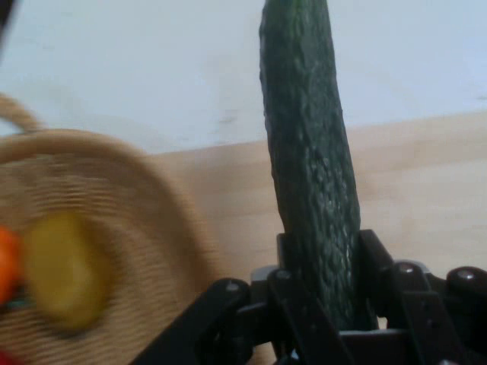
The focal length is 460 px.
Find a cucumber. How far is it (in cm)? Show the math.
Location: (313, 176)
Endpoints: (271, 172), (350, 159)
Apparent size = √((350 − 271)² + (172 − 159)²) = 80 px
Actual size ≈ 3.0 cm
Distance from the camera = focal length × actual size ÷ apparent size = 460 × 3.0 ÷ 80 = 17.2 cm
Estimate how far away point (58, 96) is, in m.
0.454
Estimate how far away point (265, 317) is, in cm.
13.1
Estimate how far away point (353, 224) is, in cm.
16.7
